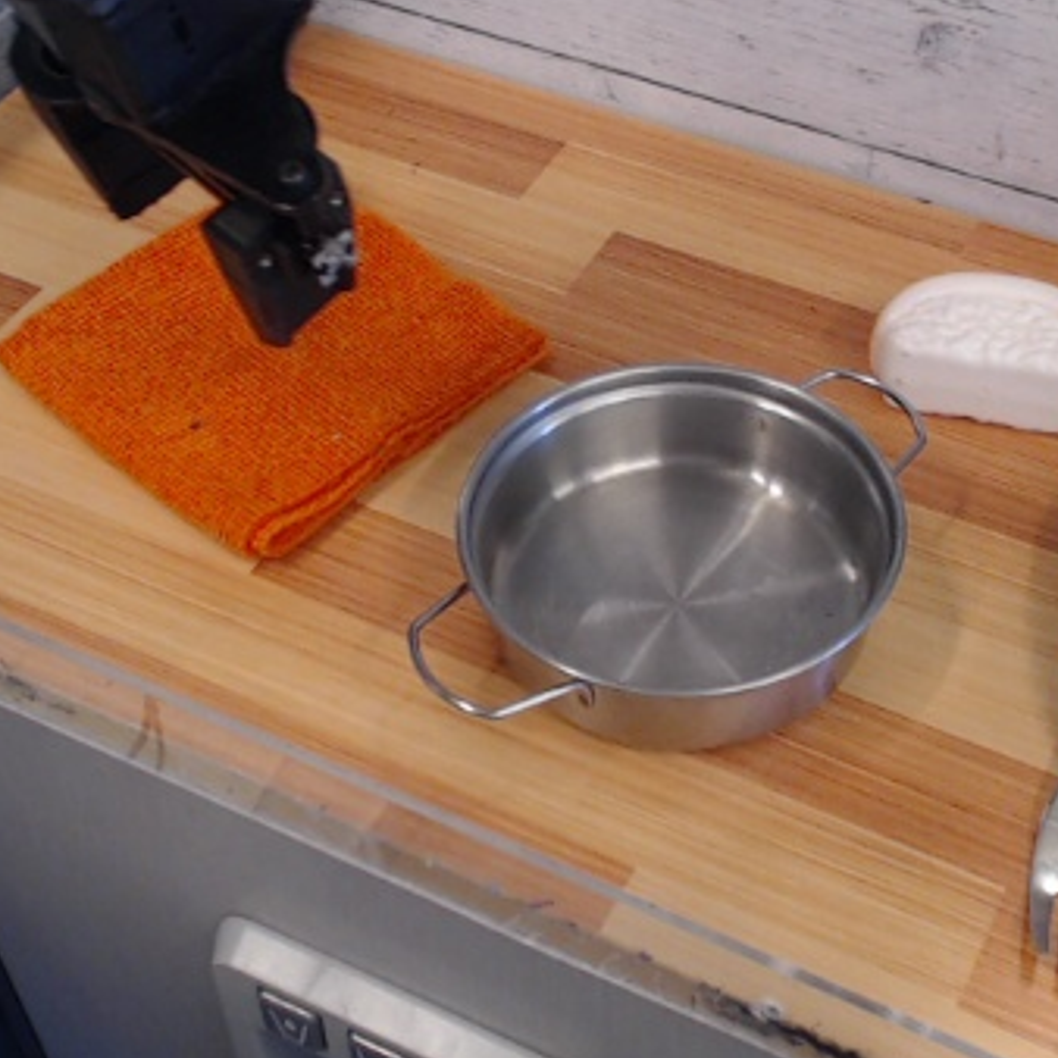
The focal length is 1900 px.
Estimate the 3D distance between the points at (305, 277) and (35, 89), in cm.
7.0
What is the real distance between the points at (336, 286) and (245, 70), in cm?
6.2
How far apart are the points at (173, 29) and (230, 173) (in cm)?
2.9
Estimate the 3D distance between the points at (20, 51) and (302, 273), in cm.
8.1
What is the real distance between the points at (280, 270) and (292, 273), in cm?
0.5
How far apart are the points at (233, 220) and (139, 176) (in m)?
0.072
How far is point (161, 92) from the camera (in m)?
0.377
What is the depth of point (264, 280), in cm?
39.6
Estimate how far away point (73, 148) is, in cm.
43.0
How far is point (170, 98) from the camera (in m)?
0.380
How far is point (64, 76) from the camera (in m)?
0.415
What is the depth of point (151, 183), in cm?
45.4
